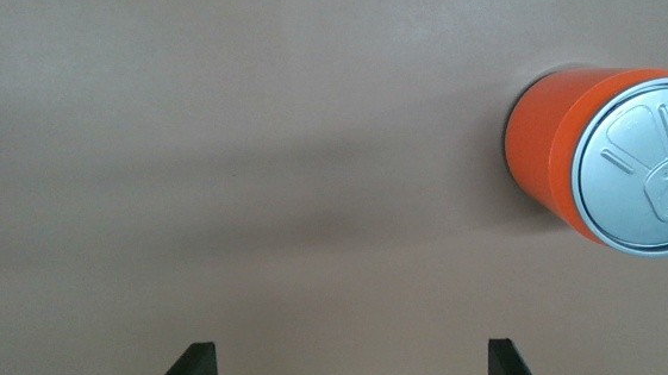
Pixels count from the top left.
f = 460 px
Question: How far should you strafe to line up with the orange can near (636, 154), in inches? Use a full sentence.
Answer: To be in line with the orange can near (636, 154), the fingertips should slide 9.2 in right.

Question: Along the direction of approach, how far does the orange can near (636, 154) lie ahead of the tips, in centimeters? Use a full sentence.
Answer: To be level with the orange can near (636, 154), the gripper must still advance 24.1 cm.

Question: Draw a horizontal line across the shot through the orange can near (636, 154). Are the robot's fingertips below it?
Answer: Yes.

